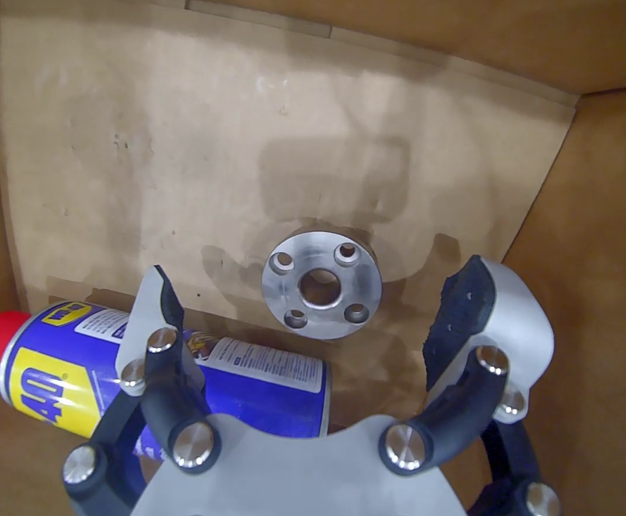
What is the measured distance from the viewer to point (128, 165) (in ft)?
0.467

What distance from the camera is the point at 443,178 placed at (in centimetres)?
13.2

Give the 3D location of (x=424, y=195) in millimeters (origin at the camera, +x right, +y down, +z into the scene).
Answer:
(54, -31, 136)

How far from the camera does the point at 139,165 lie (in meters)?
0.142

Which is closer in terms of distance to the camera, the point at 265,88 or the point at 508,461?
the point at 508,461

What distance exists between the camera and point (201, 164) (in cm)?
13.9

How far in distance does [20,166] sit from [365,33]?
19.9cm

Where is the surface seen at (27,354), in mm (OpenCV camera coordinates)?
(-136, 46, 124)

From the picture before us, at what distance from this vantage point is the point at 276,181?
0.458 ft

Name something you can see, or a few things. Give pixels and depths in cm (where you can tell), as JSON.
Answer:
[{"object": "round metal flange", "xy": [323, 294]}, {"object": "spray can", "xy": [99, 361], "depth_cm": 12.5}]

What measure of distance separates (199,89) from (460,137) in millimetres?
124

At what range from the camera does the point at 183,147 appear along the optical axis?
0.137m

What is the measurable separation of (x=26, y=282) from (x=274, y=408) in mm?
190

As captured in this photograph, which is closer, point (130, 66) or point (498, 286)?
point (498, 286)

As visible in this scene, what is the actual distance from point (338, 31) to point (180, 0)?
0.236 feet

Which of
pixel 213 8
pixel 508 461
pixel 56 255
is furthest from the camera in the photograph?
pixel 56 255

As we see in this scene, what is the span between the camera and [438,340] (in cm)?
9.1

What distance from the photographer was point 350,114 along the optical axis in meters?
0.126
